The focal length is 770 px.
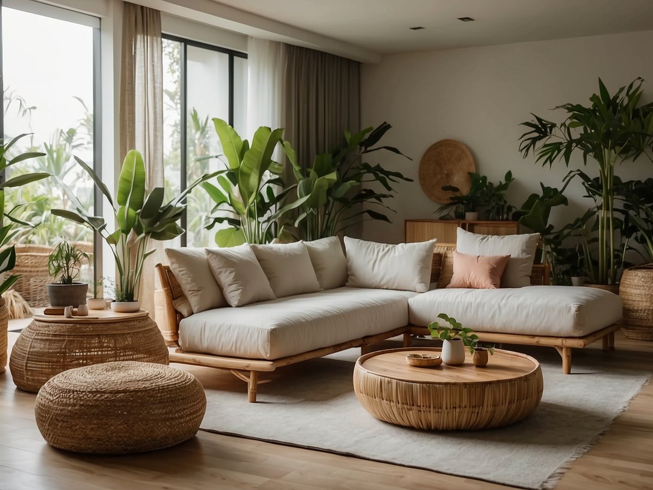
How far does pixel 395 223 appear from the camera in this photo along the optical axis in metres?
8.39

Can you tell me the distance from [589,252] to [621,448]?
4163 mm

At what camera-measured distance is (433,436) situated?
11.3 ft

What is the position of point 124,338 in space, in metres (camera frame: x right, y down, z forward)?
(-1.13, 0.53, 4.30)

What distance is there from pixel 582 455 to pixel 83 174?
4.15 m

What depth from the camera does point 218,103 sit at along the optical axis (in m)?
6.96

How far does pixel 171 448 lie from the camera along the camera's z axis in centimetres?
329

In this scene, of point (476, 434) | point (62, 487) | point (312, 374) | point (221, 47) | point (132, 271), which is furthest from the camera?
point (221, 47)

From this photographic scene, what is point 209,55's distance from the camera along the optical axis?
6824mm

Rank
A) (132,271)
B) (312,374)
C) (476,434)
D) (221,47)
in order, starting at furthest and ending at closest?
(221,47), (132,271), (312,374), (476,434)

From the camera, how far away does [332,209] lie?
789cm

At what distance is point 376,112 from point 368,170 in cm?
134

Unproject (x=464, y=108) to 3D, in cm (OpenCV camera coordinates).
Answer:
(143, -141, 794)

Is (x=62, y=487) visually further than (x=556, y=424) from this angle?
No

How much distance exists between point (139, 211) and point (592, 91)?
456cm

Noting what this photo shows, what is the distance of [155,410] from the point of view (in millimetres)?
3195

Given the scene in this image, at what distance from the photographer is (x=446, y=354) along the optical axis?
152 inches

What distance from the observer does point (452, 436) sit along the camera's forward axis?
3452mm

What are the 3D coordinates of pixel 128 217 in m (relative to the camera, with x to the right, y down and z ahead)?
(-1.26, -0.17, 4.89)

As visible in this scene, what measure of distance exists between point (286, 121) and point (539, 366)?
4.30 m

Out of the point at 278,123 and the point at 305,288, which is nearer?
the point at 305,288

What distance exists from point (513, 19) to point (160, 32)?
9.64 feet

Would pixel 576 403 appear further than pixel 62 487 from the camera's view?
Yes
